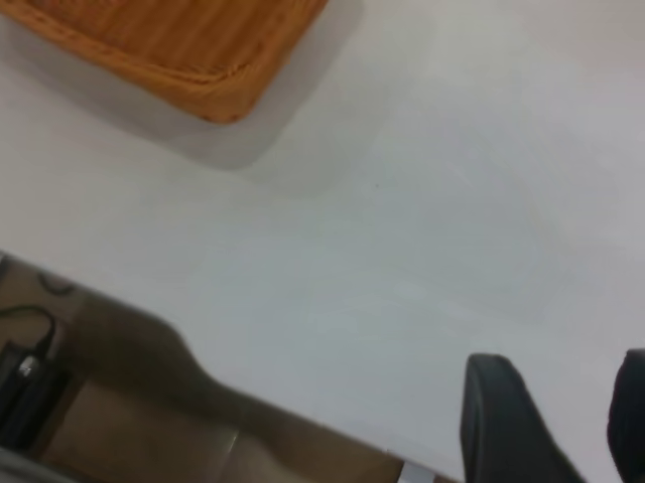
please estimate depth for the box at (20, 377) Answer: about 1198 mm
please estimate depth for the surface at (510, 257) Answer: about 436 mm
please estimate depth for the surface at (496, 262) Answer: about 434 mm
please estimate depth for the surface at (487, 259) Answer: about 434 mm
please estimate depth for the surface at (200, 219) Answer: about 437 mm
please estimate depth for the surface at (471, 446) Answer: about 118 mm
What's the length of the vector from the box at (20, 377) to the surface at (487, 259)? Answer: about 1061 mm
